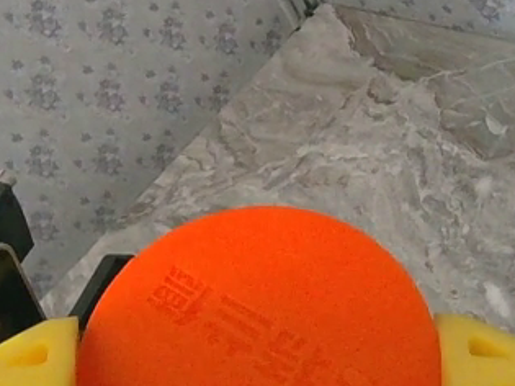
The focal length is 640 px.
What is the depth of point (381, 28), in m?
0.794
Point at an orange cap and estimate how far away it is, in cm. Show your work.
Pixel: (262, 362)
Endpoints: (79, 358), (438, 358)
Size in pixels = 438 − 79 = 359 px
Actual size ≈ 4.7 cm
Distance from the camera = focal length × actual size ÷ size in pixels = 640 × 4.7 ÷ 359 = 8.4 cm
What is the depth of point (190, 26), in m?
0.854
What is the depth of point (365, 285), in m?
0.088
